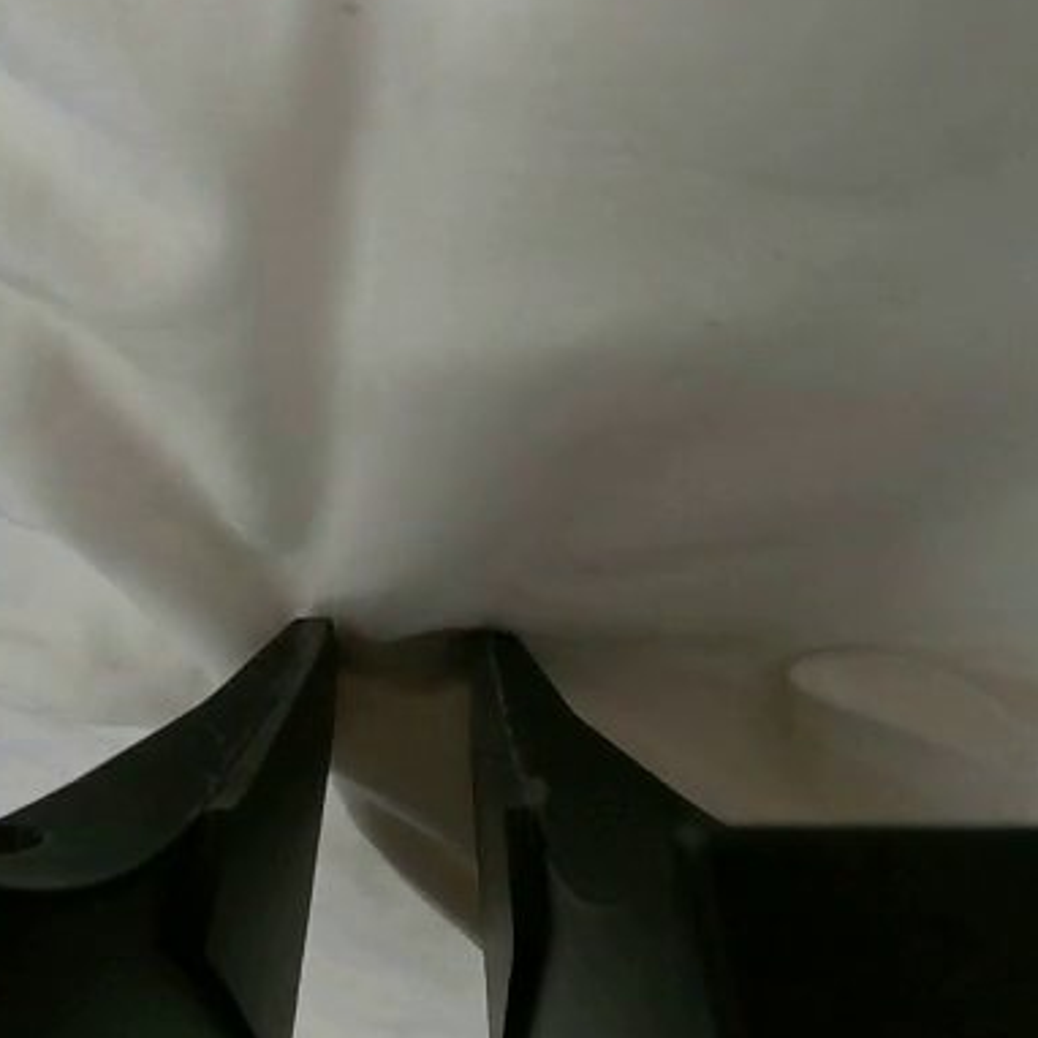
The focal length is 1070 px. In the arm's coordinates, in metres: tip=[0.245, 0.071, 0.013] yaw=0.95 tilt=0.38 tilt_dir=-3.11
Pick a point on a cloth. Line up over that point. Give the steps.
Cloth: at (471, 224)
Spot straight below the gripper: (410, 630)
Error right in the image ≈ 0.008 m
Error up in the image ≈ 0.060 m
Image right, in the arm's axes = (cos(yaw), sin(yaw)) = (cos(0.95), sin(0.95)) = (0.582, 0.813)
Image up, in the arm's axes = (-sin(yaw), cos(yaw)) = (-0.813, 0.582)
Move = error right × image right + error up × image up = 0.008 × (0.582, 0.813) + 0.060 × (-0.813, 0.582) = (-0.044, 0.041) m
Target = tip + move = (0.245, 0.071) + (-0.044, 0.041) = (0.201, 0.112) m
Distance to move = √((-0.044)² + 0.041²) = 0.060 m
Lined up to begin with (within 0.02 m)? 0.060 ≥ 0.02, so no
